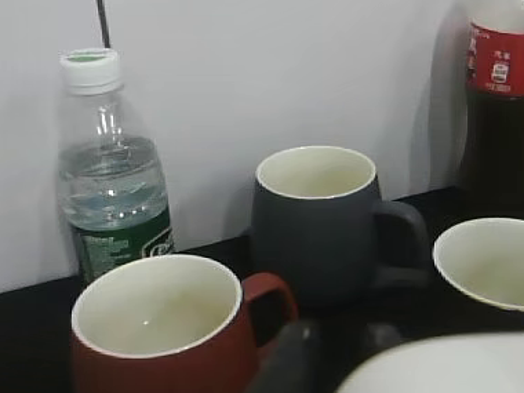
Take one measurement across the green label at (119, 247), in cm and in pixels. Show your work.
Real size ≈ 5.3 cm
Edges: (77, 255), (171, 238)
Size in pixels = √((171 - 77)² + (255 - 238)²) = 96 px
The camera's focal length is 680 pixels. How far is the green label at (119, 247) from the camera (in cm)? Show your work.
Distance = focal length × real size / size in pixels = 680 × 5.3 / 96 = 37.5 cm
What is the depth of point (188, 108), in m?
0.450
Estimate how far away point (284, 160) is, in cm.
45.1
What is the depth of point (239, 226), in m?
0.501
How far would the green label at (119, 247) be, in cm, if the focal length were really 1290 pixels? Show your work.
Distance = focal length × real size / size in pixels = 1290 × 5.3 / 96 = 71.2 cm
